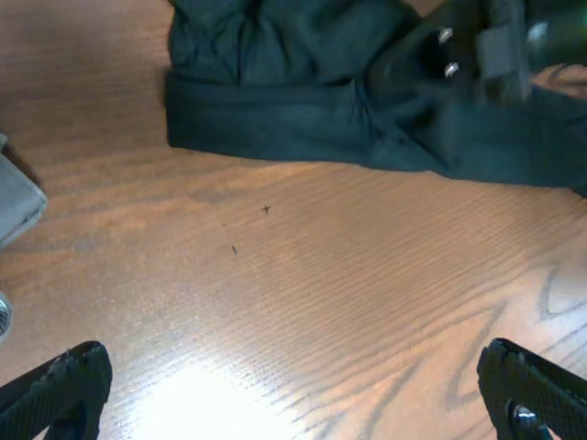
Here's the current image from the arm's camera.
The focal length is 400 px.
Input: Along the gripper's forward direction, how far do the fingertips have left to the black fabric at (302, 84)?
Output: About 264 millimeters along the axis.
